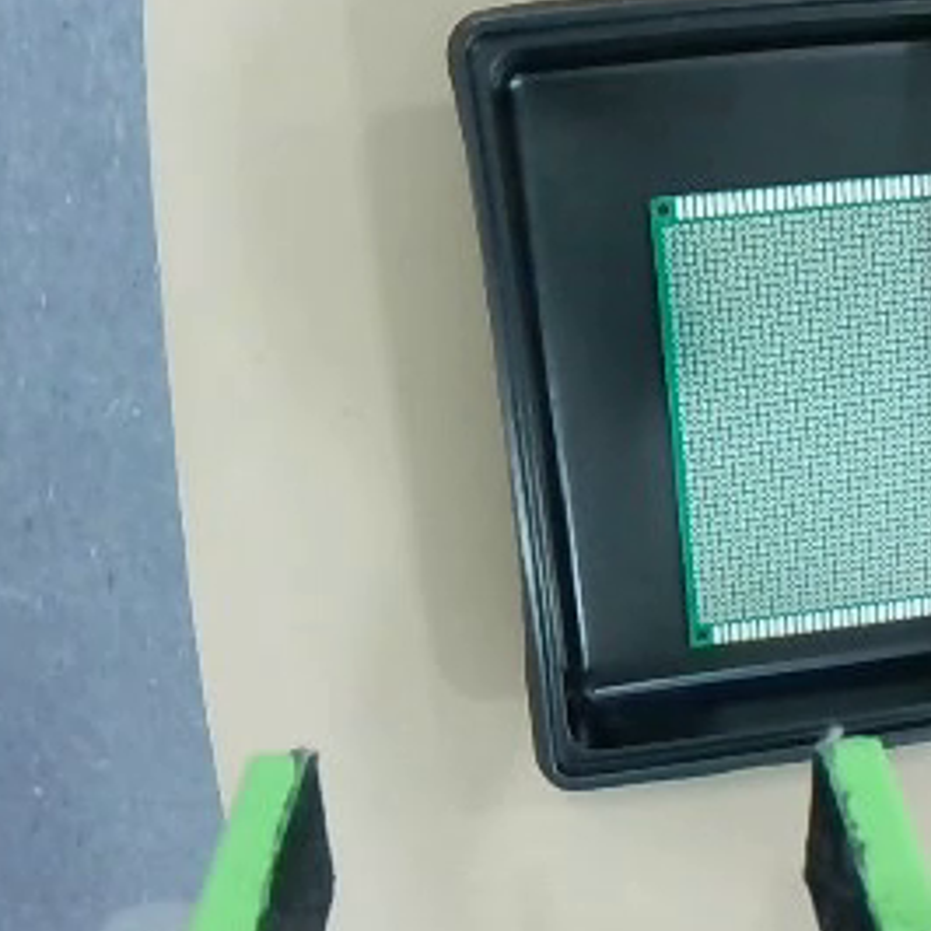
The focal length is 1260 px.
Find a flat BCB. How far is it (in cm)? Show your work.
Pixel: (817, 414)
Endpoints: (804, 182), (843, 628)
Span in pixels = √((843 − 804)² + (628 − 182)²) = 448 px
Real span ≈ 12.0 cm
Depth = focal length × real span / span in pixels = 1260 × 12.0 / 448 = 33.8 cm
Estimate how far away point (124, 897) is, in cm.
134.3
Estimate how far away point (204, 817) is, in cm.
131.7
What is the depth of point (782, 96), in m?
0.299
